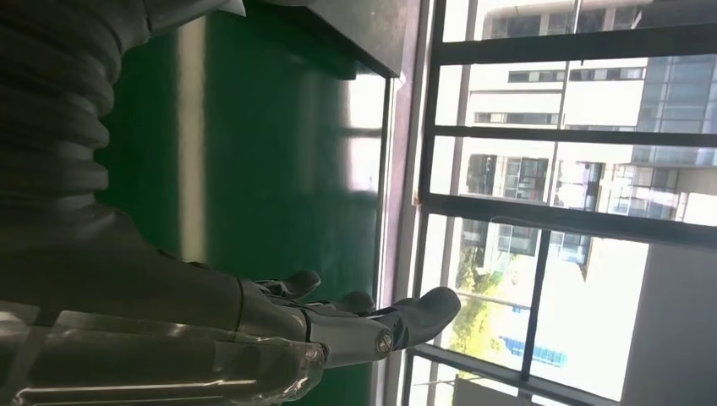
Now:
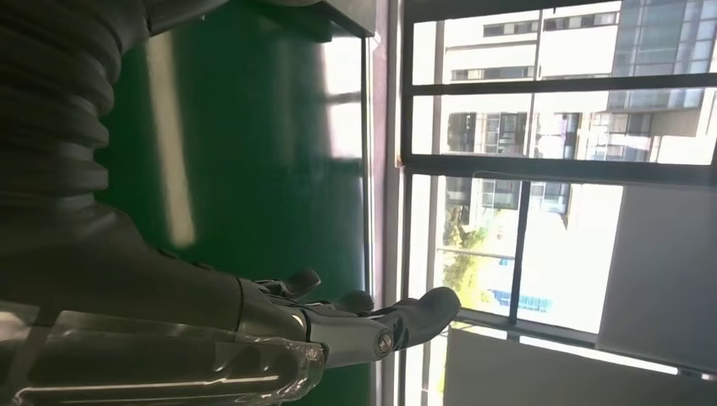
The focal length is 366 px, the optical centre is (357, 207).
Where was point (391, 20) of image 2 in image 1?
[417, 62]
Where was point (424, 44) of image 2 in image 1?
[449, 86]
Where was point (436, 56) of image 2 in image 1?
[460, 98]
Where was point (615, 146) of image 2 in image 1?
[639, 200]
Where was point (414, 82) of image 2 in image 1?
[437, 122]
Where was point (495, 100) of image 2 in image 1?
[517, 144]
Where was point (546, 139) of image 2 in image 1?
[567, 186]
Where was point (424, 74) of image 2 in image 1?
[447, 115]
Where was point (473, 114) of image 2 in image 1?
[493, 157]
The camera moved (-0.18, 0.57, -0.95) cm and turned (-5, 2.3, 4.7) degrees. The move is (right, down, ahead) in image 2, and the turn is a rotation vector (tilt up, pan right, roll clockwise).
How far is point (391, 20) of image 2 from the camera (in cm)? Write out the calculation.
Match in image 1: (417, 62)
Lens distortion: small
With the camera's turn undone = (417, 62) rotated by (5, -2.3, -4.7) degrees = (390, 20)
Shift in x = 390 − 391 = -1 px, too small to triangulate
Depth ≈ 277.9 cm
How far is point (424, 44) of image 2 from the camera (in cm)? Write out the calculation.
Match in image 1: (449, 86)
Lens distortion: small
With the camera's turn undone = (449, 86) rotated by (5, -2.3, -4.7) degrees = (425, 44)
Shift in x = 425 − 424 = 1 px, too small to triangulate
Depth ≈ 296.3 cm
